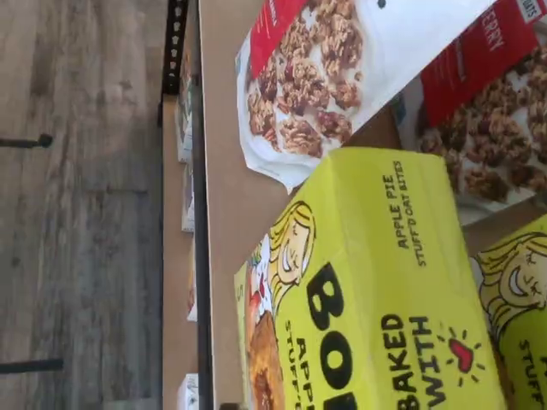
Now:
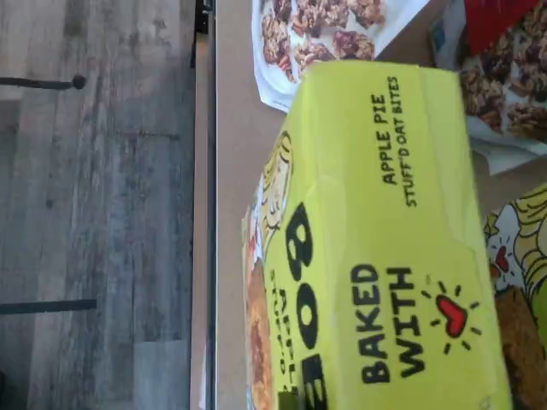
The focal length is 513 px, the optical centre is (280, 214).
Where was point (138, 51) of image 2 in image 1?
[105, 111]
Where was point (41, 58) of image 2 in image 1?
[7, 118]
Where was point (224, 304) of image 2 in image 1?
[220, 357]
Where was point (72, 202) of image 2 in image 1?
[37, 261]
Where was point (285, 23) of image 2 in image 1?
[271, 102]
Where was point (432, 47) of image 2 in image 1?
[395, 119]
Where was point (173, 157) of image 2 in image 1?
[140, 212]
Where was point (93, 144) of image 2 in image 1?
[60, 202]
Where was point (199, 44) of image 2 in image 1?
[166, 104]
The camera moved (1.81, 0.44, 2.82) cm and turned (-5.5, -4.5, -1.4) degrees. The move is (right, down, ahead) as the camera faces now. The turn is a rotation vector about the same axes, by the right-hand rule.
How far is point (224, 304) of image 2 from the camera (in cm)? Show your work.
Match in image 1: (220, 357)
Lens distortion: small
With the camera's turn undone = (220, 357) rotated by (5.5, 4.5, 1.4) degrees = (259, 303)
Shift in x = 259 - 224 = 35 px
Pixels from centre = 259 - 280 = -21 px
Depth = (focal length · move right - pixels from centre · move ahead) / shift = (513 · 1.81 - (-21) · 2.82) / 35 = (928.53 - (-59.22)) / 35 = 987.75 / 35 = 28.2 cm
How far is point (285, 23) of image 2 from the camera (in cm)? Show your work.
Match in image 1: (271, 102)
Lens distortion: small
With the camera's turn undone = (271, 102) rotated by (5.5, 4.5, 1.4) degrees = (315, 49)
Shift in x = 315 - 285 = 30 px
Pixels from centre = 315 - 280 = 35 px
Depth = (focal length · move right - pixels from centre · move ahead) / shift = (513 · 1.81 - 35 · 2.82) / 30 = (928.53 - 98.7) / 30 = 829.83 / 30 = 27.7 cm
